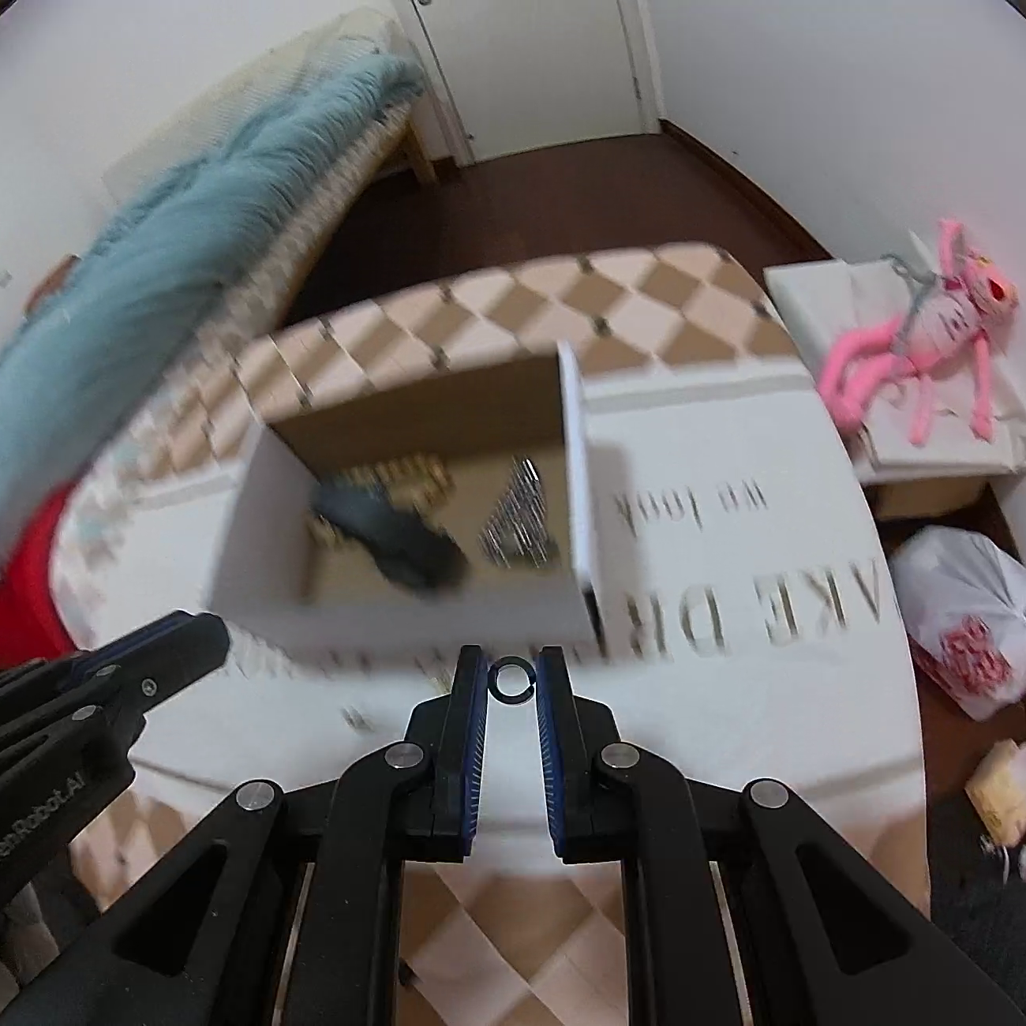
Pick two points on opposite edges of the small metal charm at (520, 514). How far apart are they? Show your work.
Physical size: about 3.3 cm
Edges: (486, 523), (546, 508)
Size in pixels = sqrt((546 - 486)^2 + (523 - 508)^2) = 62 px
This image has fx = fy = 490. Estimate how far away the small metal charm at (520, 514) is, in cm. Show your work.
Distance from the camera = focal length * physical size / size in pixels = 490 * 3.3 / 62 = 26.1 cm
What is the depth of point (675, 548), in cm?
23.0
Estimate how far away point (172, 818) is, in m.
0.218
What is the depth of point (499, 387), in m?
0.237
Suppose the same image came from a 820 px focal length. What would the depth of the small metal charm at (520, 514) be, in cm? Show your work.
Distance from the camera = focal length * physical size / size in pixels = 820 * 3.3 / 62 = 43.6 cm
